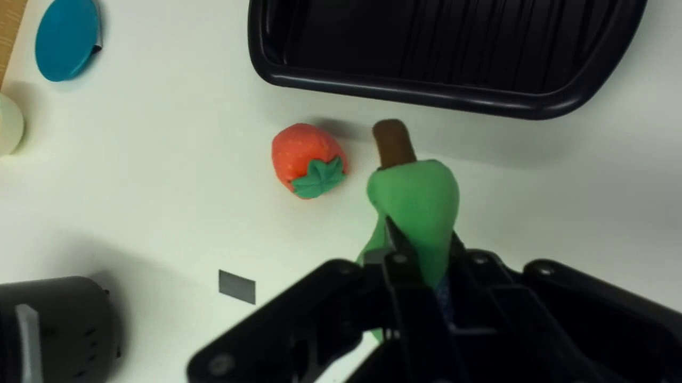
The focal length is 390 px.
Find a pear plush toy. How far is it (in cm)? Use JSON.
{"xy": [418, 196], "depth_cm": 14.2}
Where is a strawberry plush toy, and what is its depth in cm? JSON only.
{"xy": [298, 152], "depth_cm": 25.5}
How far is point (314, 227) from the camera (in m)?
0.30
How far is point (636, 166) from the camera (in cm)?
22.5
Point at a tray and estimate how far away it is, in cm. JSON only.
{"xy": [405, 93], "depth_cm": 24.6}
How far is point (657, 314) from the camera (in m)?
0.10
